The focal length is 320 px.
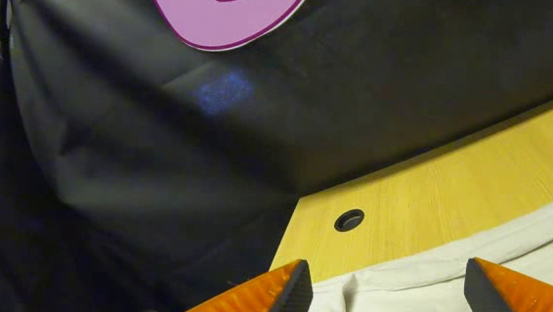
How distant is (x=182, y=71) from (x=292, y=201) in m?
0.35

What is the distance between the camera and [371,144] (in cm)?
50.9

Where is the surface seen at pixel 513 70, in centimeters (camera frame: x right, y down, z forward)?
(35.5, -14.9, 36.0)

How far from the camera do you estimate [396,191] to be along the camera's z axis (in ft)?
1.53

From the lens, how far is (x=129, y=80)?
498mm

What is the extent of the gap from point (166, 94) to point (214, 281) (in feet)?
1.51

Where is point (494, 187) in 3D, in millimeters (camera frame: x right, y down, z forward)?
(277, 53, 331)

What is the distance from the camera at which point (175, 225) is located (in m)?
0.62

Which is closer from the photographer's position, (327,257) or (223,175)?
(327,257)

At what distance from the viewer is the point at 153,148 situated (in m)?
0.56

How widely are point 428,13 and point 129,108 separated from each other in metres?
0.52

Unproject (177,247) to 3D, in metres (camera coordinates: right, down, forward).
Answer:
(-0.229, 0.221, 0.636)

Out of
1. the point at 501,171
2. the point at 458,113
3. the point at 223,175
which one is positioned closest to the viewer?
the point at 501,171

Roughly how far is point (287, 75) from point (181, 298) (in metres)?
0.63

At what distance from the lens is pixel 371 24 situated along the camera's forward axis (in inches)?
14.83

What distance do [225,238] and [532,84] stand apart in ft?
2.21

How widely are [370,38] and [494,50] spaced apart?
19.2 centimetres

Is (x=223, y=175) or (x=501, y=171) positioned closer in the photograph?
(x=501, y=171)

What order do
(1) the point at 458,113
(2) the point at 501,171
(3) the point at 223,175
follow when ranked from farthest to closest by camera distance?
(3) the point at 223,175
(1) the point at 458,113
(2) the point at 501,171

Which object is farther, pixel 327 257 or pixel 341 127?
pixel 341 127

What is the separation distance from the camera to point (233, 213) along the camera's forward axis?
2.070ft

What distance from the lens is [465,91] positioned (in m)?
0.40

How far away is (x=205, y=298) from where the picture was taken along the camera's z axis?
2.232 ft
